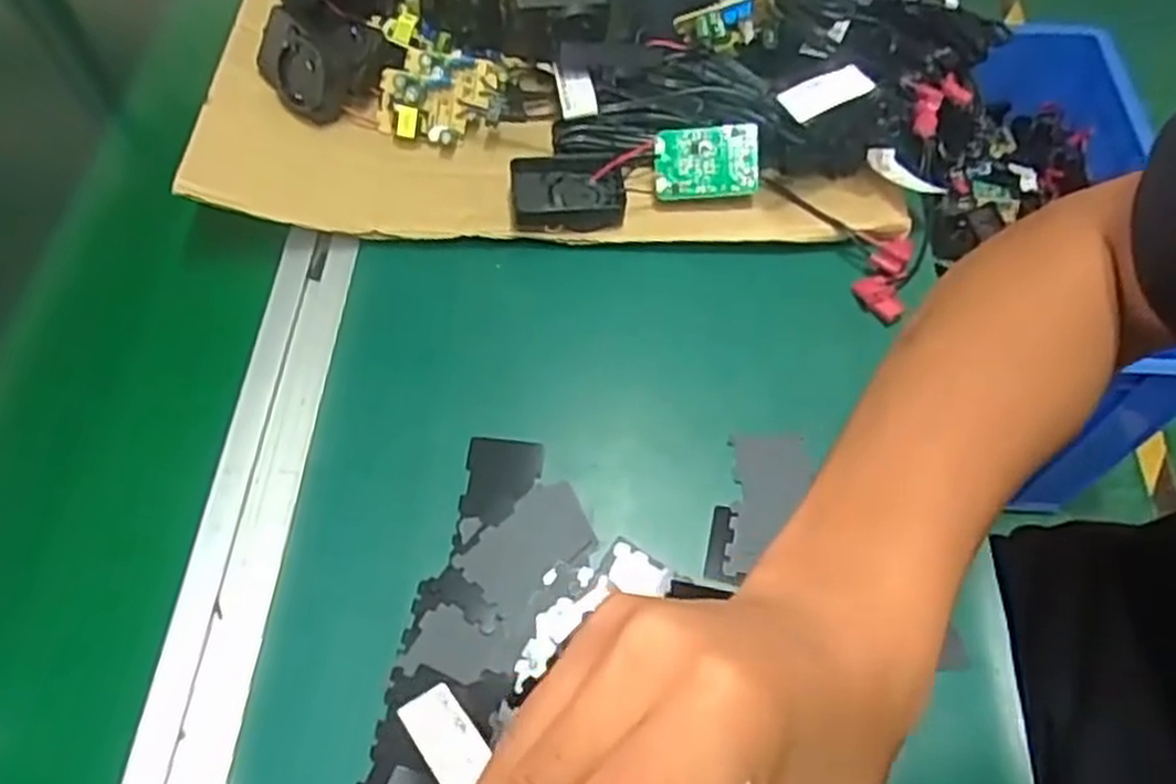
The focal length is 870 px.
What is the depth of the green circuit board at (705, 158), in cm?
45.3
